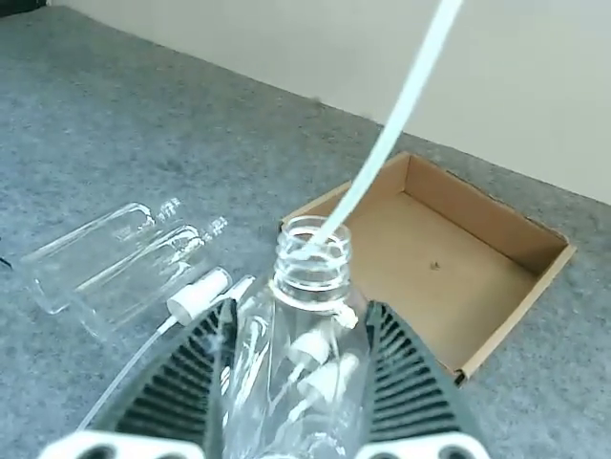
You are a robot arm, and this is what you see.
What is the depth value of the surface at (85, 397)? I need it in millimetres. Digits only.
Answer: 239
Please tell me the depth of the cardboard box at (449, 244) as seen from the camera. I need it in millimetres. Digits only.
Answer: 357
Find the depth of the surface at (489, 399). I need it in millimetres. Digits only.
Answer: 263
